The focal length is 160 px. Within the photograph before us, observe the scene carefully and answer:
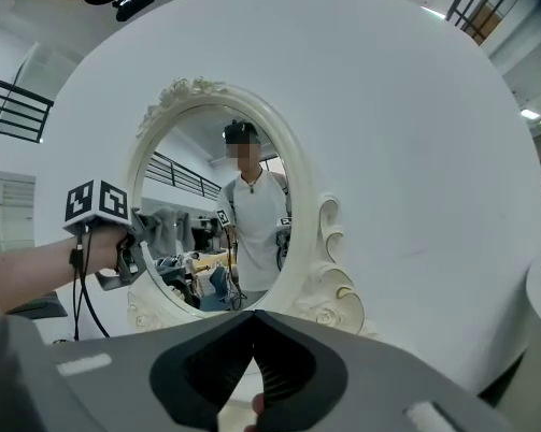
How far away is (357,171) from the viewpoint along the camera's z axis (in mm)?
303

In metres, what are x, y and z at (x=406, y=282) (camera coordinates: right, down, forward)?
(0.291, 0.132, 0.276)

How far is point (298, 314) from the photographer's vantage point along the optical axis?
291 mm

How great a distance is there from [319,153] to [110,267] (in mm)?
410

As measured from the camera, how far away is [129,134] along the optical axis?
0.385 m

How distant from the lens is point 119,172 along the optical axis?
377 millimetres

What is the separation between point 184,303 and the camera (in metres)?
0.371

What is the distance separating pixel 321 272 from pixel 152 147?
571mm

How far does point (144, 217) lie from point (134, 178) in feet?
0.823

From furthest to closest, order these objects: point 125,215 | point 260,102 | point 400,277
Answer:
point 260,102
point 400,277
point 125,215

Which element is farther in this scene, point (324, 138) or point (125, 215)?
point (324, 138)

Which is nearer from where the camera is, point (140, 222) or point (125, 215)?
point (125, 215)

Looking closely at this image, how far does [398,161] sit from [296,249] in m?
0.289

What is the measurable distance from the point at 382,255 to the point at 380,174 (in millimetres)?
161

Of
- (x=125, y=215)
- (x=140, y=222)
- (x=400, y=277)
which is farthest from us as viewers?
(x=400, y=277)

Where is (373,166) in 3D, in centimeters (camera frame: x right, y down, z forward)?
(20.8, -10.4, 30.1)

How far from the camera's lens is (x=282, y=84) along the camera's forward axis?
33.2 centimetres

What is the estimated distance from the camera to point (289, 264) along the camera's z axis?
0.999 ft

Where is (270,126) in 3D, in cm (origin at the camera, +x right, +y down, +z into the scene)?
(0.2, -18.5, 31.9)

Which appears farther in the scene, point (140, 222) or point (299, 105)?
point (299, 105)

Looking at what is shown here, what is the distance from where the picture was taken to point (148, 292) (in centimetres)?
34.0

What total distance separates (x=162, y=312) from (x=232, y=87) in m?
0.591

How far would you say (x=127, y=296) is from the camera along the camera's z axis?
35.2cm
